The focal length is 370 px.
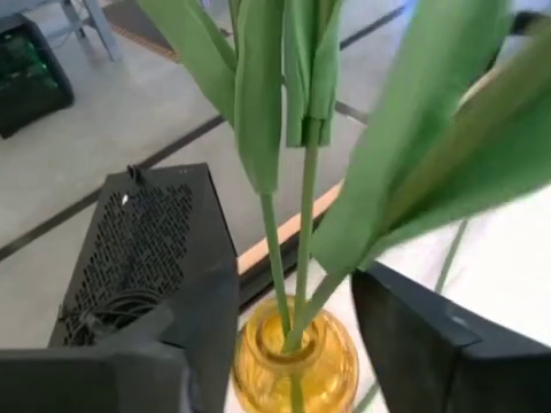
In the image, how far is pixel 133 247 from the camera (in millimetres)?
698

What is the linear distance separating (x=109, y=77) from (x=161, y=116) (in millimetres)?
633

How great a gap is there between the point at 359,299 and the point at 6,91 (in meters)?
2.40

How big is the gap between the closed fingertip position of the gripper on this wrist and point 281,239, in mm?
213

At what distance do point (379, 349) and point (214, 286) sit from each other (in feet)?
0.13

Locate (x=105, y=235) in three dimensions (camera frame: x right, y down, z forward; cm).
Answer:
(-34.0, 5.8, 72.4)

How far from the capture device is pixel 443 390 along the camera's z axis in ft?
0.20

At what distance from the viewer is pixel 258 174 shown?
0.13m

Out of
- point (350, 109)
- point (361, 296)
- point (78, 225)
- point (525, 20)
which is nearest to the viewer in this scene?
point (361, 296)

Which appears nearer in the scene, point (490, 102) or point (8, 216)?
point (490, 102)

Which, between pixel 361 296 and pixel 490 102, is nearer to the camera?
pixel 490 102

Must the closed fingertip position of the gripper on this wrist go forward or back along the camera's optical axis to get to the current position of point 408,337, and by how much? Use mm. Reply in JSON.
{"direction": "back", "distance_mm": 37}

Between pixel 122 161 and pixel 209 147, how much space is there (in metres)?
0.42

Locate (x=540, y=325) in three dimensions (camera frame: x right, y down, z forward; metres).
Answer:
(0.185, 0.083, 0.264)

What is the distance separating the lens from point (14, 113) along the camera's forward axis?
1.96 m

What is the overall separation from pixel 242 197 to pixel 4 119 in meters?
1.47

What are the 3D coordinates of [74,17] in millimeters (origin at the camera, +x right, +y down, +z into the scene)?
(-1360, -1273, 2436)

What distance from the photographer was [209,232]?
754mm

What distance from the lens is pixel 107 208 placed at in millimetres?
772

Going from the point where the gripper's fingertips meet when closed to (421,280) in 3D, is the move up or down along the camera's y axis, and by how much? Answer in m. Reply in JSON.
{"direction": "down", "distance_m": 0.038}

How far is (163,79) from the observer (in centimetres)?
218.3

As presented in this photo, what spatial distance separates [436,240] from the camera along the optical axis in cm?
31.8

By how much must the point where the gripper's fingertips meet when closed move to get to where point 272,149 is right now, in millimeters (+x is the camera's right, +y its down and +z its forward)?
(-7, -39, 15)

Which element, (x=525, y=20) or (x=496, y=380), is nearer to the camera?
(x=496, y=380)

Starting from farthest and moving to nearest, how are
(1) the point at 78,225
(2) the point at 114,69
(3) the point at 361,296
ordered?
(2) the point at 114,69 → (1) the point at 78,225 → (3) the point at 361,296

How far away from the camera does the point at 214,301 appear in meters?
0.07
